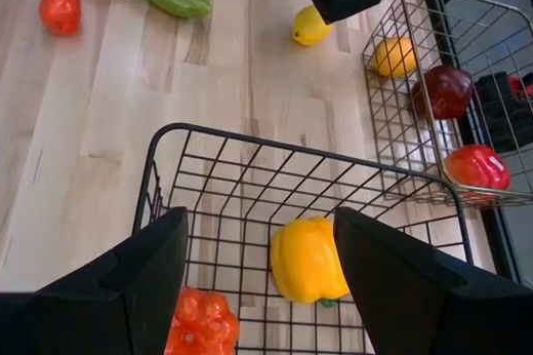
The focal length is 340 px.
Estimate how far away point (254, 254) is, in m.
0.359
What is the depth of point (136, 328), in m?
0.065
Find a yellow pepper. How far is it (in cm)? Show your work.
Pixel: (306, 260)
Edge pixels: (295, 219), (315, 301)
Span in pixels = √((315 - 295)² + (301 - 219)²) = 84 px
True span ≈ 7.6 cm
Distance from the camera = focal length × true span / span in pixels = 340 × 7.6 / 84 = 30.8 cm
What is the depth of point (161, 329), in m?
0.080
